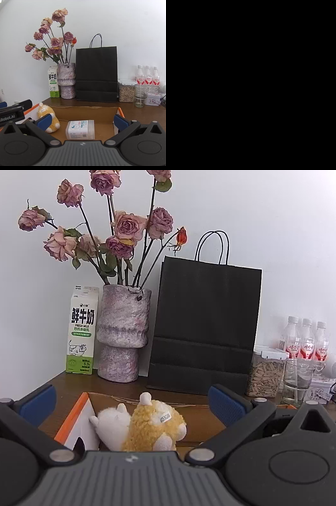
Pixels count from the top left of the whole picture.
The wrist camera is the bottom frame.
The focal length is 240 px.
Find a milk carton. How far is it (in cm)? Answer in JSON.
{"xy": [83, 330], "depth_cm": 61.7}
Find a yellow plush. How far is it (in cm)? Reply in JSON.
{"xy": [153, 428], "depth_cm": 21.4}
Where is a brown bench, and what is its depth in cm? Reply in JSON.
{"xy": [67, 385], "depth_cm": 53.9}
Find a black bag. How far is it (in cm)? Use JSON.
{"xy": [205, 327], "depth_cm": 56.0}
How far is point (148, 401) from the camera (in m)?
0.236
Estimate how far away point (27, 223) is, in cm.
50.7
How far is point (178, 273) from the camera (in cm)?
57.0
